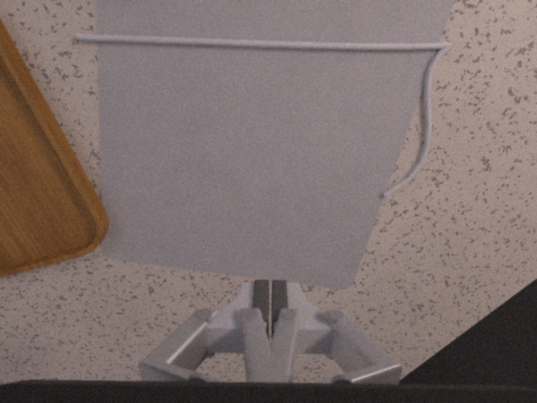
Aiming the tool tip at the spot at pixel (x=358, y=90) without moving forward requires 7.1 cm to the right and 5.1 cm up.
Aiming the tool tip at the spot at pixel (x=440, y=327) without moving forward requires 19.5 cm to the right and 21.1 cm down.
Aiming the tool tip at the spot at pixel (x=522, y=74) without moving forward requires 20.2 cm to the right and 6.3 cm up.
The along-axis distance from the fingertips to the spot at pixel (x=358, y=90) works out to 18.6 cm.
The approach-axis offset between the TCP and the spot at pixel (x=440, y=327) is 18.9 cm.
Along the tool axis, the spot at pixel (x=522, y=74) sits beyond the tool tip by 19.1 cm.
